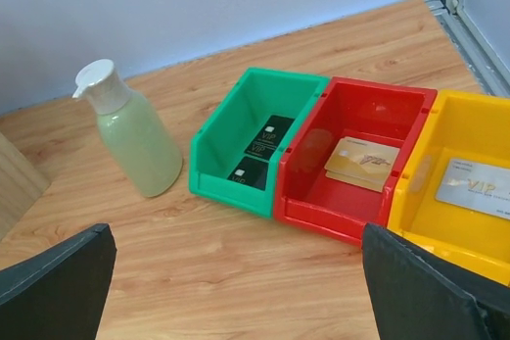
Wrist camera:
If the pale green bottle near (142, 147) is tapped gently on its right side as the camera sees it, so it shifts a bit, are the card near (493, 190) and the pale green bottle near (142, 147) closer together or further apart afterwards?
Further apart
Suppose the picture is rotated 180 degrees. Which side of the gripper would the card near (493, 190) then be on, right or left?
Left
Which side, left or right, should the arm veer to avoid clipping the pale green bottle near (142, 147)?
Right
